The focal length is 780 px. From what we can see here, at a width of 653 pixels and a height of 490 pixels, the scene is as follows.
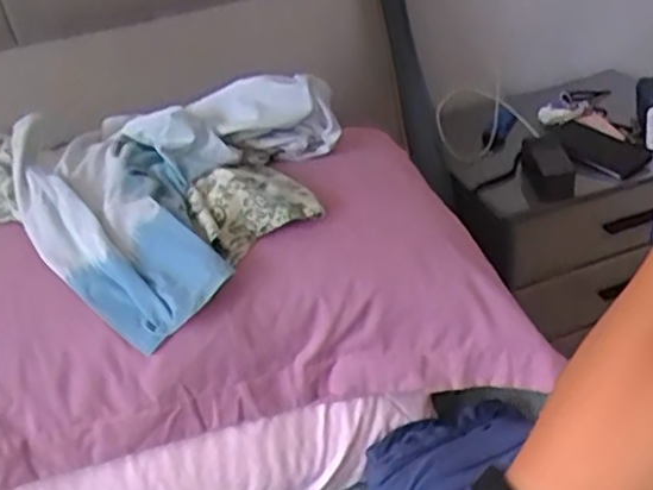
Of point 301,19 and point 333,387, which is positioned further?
point 301,19

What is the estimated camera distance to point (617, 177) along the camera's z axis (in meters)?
1.244

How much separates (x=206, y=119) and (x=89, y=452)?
13.87 inches

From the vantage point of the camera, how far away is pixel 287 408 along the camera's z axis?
0.789 meters

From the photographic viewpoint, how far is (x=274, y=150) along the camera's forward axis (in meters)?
0.887

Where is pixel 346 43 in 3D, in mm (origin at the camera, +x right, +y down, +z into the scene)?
(29, -286, 1108)

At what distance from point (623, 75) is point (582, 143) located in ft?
0.860

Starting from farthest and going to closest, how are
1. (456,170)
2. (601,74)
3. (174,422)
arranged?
(601,74) > (456,170) > (174,422)

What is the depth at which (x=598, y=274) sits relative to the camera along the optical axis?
1.341m

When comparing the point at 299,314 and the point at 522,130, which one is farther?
the point at 522,130

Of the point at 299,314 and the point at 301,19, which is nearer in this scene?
the point at 299,314

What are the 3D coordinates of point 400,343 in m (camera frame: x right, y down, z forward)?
(0.074, 0.098, 0.783)

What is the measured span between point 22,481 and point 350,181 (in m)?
0.440

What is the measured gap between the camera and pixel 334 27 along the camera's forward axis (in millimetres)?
1090

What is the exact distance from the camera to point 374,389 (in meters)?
0.806

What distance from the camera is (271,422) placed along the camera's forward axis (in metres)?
0.786

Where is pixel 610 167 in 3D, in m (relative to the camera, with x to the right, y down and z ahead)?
(0.475, -0.130, 1.296)

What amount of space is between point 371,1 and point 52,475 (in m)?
0.796

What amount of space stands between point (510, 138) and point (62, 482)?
0.971m

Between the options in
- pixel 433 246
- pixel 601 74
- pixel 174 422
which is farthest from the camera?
pixel 601 74

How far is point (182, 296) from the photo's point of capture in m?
0.696

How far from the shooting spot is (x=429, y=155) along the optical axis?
4.185 feet

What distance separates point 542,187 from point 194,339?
688mm
